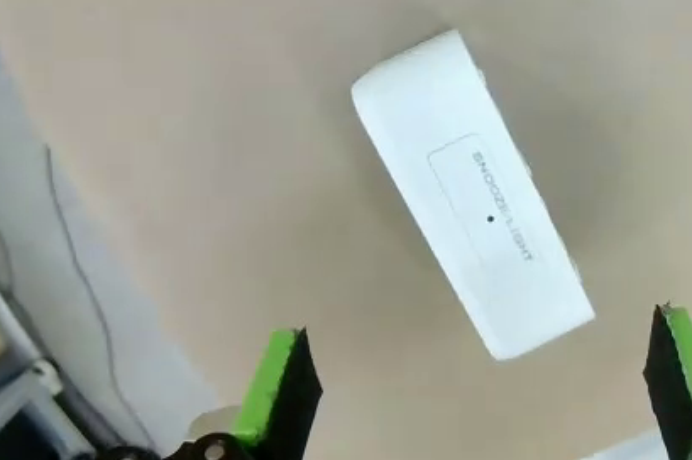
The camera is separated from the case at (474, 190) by 23.1cm.
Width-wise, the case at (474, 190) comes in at 4.8cm.
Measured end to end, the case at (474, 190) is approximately 13.2cm.
